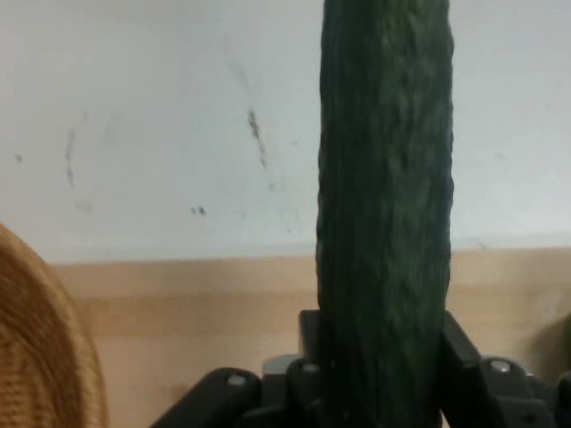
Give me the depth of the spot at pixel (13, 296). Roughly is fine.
Around 331 millimeters.
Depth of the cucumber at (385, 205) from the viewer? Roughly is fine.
The camera is 148 millimeters from the cucumber at (385, 205).
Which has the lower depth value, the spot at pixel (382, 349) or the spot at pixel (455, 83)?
The spot at pixel (382, 349) is closer to the camera.
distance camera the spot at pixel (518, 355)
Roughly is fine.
351 millimeters from the camera.
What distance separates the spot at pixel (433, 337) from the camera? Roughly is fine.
The camera is 154 millimeters from the spot at pixel (433, 337).
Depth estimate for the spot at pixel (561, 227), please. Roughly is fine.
The camera is 379 millimeters from the spot at pixel (561, 227).
